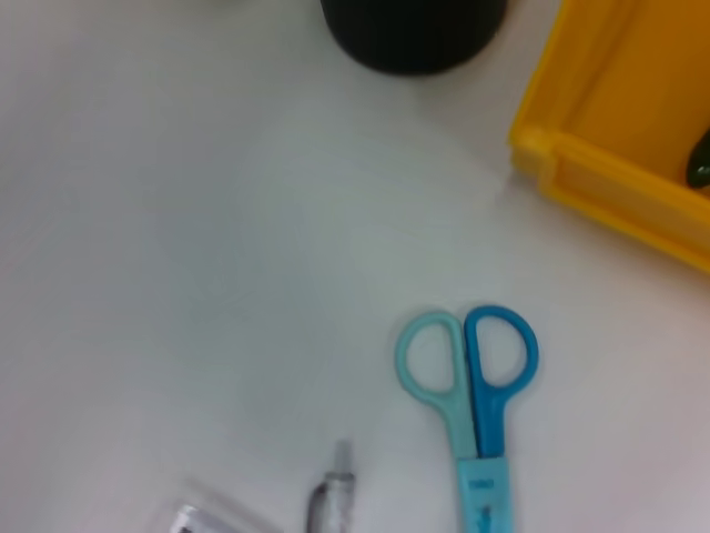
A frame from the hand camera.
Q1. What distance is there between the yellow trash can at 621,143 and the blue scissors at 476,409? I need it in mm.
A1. 115 mm.

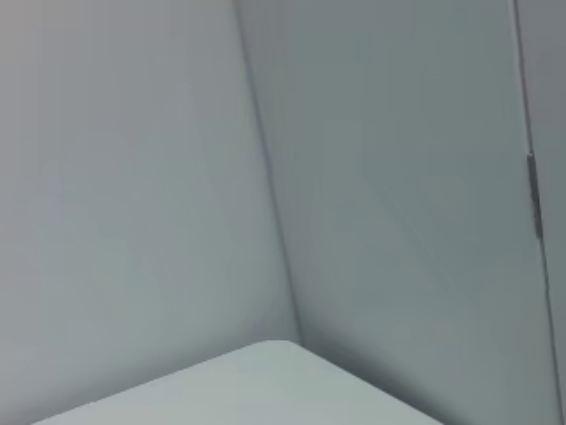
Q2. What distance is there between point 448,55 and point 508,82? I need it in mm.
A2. 56 mm.

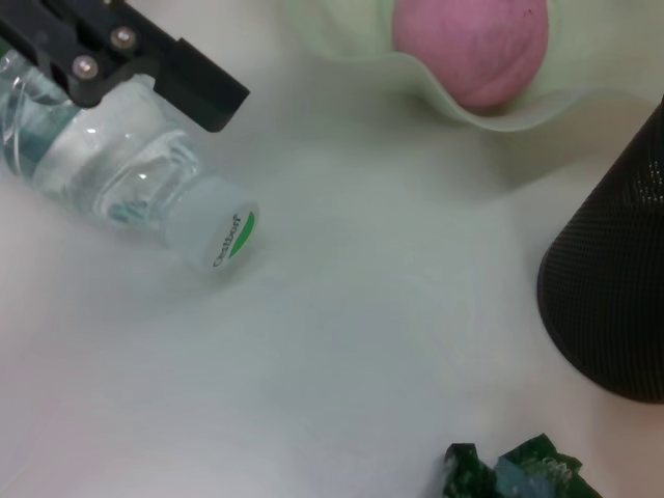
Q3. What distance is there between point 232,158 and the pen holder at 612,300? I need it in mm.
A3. 161 mm.

